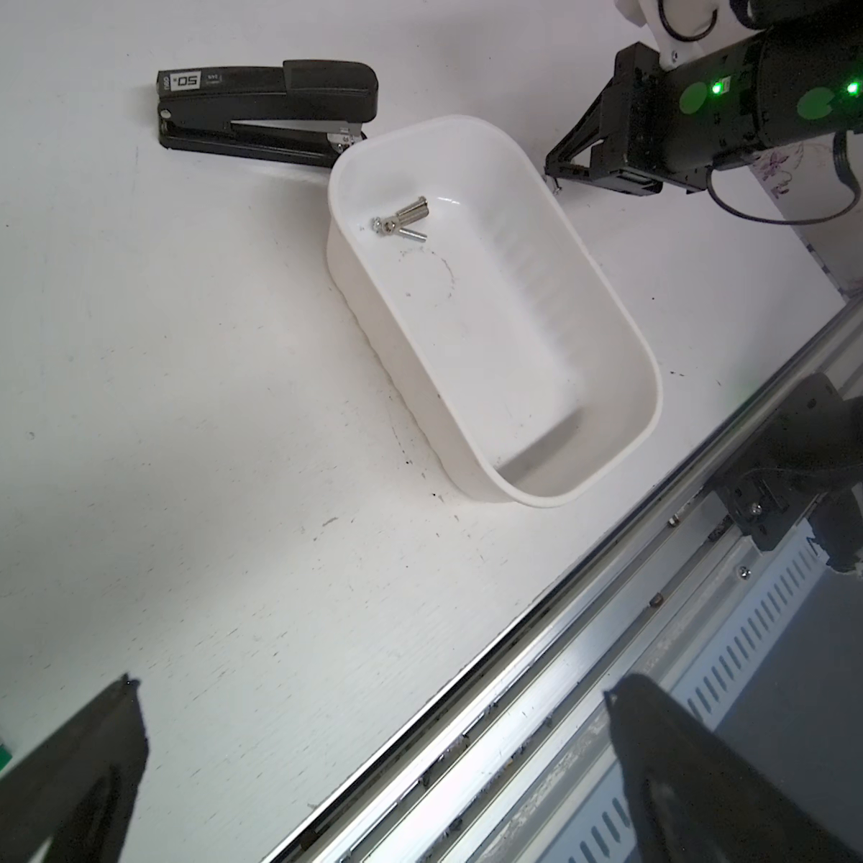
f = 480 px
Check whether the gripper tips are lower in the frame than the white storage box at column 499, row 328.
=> yes
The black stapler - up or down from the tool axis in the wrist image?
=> up
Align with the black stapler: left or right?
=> left
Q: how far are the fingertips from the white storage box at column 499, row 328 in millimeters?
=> 319
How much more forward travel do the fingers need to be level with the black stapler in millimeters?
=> 324
